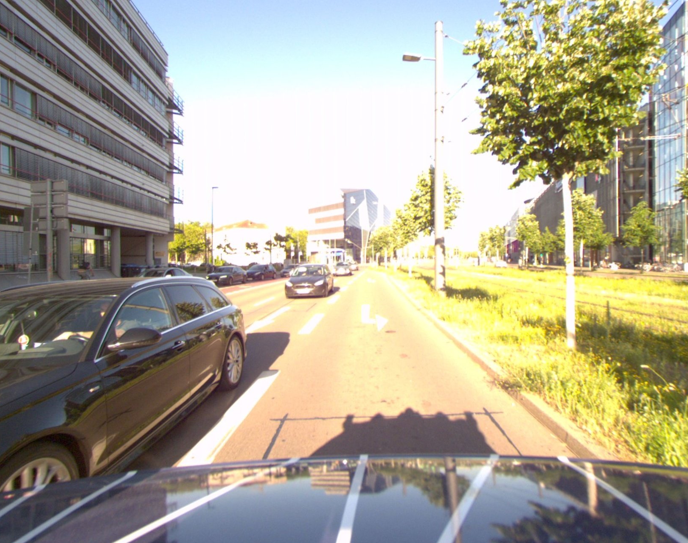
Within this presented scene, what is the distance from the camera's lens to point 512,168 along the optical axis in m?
5.78

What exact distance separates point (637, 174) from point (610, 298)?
2037 inches

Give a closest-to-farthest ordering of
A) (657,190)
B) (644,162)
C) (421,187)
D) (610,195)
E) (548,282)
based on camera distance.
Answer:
1. (421,187)
2. (548,282)
3. (657,190)
4. (644,162)
5. (610,195)

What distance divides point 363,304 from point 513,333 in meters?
7.23

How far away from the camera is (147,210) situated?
1338 inches

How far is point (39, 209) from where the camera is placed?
17587 millimetres

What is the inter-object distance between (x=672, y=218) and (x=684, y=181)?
3563 centimetres

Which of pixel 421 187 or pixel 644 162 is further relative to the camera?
pixel 644 162

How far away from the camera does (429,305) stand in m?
11.9

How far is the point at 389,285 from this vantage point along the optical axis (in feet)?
77.0

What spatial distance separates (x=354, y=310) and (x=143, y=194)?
27619 millimetres

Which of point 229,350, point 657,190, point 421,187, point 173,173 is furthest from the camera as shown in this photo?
point 657,190

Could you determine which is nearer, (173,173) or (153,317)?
(153,317)

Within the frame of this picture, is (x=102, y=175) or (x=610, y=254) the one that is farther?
(x=610, y=254)

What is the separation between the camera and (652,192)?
55517mm

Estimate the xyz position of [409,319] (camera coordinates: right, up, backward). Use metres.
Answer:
(1.81, -1.30, -10.37)

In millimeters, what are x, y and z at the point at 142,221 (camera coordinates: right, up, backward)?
(-16502, 4213, -32868)

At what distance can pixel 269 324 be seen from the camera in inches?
423

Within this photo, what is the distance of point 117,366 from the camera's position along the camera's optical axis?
8.80ft

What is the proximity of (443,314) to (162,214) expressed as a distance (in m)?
34.5

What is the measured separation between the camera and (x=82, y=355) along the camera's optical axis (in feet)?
10.5

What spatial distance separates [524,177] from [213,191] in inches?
1357

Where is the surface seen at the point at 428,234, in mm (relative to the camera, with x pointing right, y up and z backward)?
(3715, 1636, -16604)
